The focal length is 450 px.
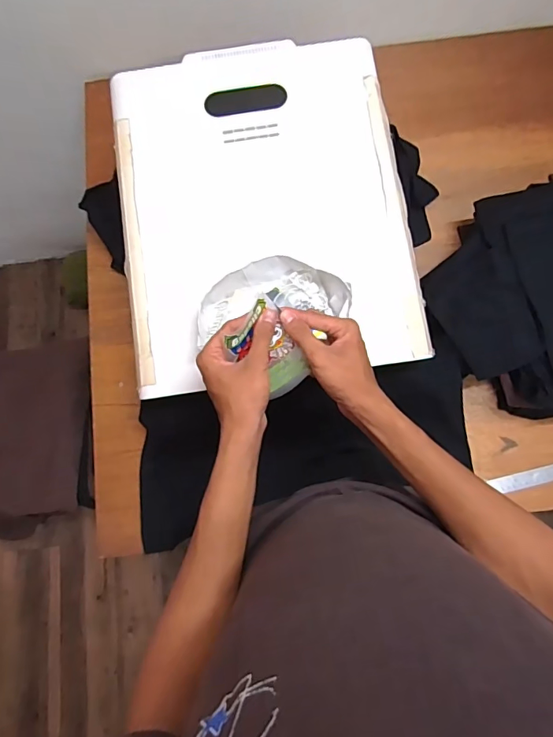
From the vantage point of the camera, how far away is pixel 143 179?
2.132ft

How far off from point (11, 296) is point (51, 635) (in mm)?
1189

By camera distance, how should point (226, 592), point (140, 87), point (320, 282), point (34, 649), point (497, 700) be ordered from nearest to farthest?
point (497, 700) < point (226, 592) < point (320, 282) < point (140, 87) < point (34, 649)

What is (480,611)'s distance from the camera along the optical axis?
0.265 m

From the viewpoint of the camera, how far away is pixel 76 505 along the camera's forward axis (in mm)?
979

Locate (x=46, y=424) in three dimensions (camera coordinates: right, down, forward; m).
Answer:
(-0.499, 0.121, 0.971)

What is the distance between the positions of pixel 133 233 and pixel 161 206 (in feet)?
0.185

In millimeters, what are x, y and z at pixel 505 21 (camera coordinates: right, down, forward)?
(507, -768, 989)

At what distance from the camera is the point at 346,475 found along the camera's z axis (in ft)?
2.369

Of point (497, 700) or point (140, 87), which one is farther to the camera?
point (140, 87)

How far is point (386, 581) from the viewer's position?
0.295 metres

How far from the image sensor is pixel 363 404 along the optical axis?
0.448 meters

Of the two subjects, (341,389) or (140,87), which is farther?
(140,87)

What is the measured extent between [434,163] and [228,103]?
0.401 meters

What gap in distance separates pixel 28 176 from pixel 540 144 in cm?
181.8

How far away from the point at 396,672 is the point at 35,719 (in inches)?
66.05

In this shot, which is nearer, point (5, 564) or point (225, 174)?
point (225, 174)

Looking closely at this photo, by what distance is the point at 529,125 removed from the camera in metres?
0.826

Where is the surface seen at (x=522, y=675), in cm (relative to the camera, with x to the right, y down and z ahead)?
(11.8, 14.8, 21.5)

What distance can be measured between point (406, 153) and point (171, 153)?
1.257 feet

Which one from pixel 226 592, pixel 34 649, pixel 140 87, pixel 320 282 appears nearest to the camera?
pixel 226 592

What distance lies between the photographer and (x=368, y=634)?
0.252 metres

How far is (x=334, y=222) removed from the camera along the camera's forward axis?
641 millimetres
